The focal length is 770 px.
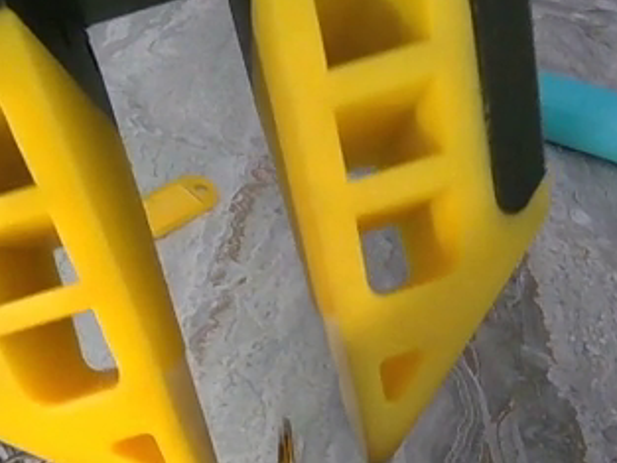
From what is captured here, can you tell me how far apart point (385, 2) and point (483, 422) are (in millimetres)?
232

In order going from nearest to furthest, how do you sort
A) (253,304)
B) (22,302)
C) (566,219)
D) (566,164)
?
(22,302), (253,304), (566,219), (566,164)

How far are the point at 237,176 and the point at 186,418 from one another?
0.275 meters

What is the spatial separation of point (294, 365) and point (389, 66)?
0.725 ft

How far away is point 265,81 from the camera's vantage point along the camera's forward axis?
3.20 inches

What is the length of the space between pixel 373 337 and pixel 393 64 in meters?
0.029

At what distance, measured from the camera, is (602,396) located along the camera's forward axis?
30.4 centimetres

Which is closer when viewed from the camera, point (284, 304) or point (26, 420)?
point (26, 420)

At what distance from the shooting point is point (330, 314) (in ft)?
0.287

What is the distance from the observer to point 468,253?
0.086m

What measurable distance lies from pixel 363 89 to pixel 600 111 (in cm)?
34.9

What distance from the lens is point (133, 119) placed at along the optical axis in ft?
1.235

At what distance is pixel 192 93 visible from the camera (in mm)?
398

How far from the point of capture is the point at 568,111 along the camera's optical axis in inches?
15.67

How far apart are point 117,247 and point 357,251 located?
0.086 feet

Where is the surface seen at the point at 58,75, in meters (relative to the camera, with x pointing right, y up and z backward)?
(-0.027, 0.017, -0.084)

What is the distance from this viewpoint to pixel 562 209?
0.383 m

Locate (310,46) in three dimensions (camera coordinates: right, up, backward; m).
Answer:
(0.000, 0.018, -0.077)

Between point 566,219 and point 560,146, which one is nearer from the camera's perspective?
point 566,219

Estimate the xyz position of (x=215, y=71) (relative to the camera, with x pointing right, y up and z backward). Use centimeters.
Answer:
(-4.9, 8.3, -41.5)

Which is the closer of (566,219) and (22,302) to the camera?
(22,302)

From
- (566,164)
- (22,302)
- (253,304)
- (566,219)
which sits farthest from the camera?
(566,164)

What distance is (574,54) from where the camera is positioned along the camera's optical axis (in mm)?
491
